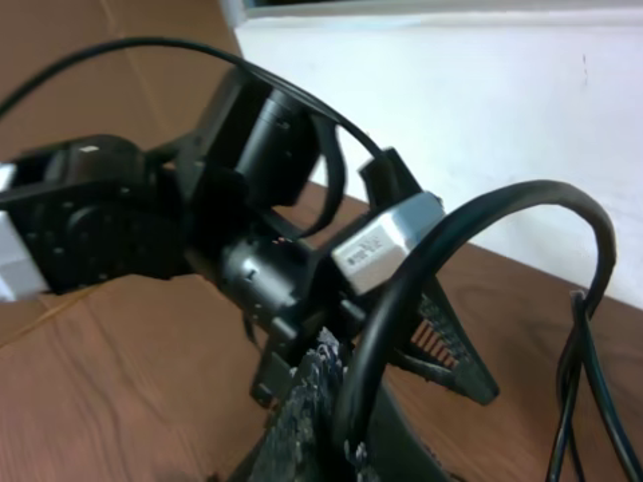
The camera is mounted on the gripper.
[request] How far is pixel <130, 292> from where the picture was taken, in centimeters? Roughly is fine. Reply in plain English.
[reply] Pixel <130, 292> lies at roughly 88cm from the camera.
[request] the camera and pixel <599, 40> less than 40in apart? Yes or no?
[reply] yes
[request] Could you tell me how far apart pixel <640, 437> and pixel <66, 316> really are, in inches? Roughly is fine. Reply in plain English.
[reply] The distance from pixel <640, 437> to pixel <66, 316> is 37in.
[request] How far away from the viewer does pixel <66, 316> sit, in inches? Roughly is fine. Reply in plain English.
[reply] Pixel <66, 316> appears at a camera distance of 35in.
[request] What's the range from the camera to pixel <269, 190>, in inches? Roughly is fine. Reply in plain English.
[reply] From the lens, pixel <269, 190> is about 10in away.
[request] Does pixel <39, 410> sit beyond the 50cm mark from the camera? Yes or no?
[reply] yes
